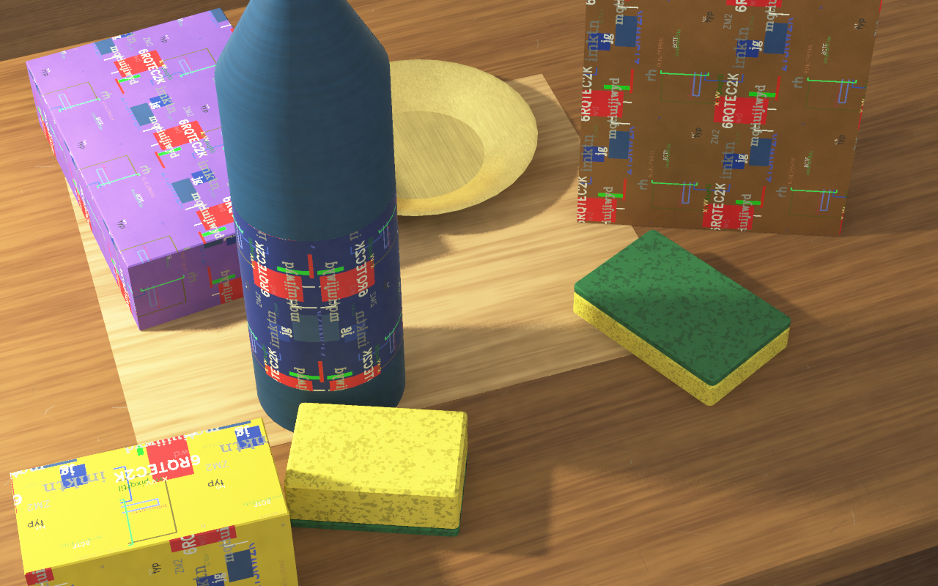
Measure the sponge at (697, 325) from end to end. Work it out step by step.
True size ≈ 11.5 cm
Endpoints: (605, 261), (758, 368)
Apparent size = √((758 − 605)² + (368 − 261)²) = 187 px
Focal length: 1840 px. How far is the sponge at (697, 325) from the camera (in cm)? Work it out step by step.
Distance from the camera = focal length × true size / apparent size = 1840 × 11.5 / 187 = 113.2 cm
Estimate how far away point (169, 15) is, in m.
2.667
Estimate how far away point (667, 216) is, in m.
1.174
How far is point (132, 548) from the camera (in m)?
0.909
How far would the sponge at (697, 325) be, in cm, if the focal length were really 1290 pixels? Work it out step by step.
Distance from the camera = focal length × true size / apparent size = 1290 × 11.5 / 187 = 79.3 cm
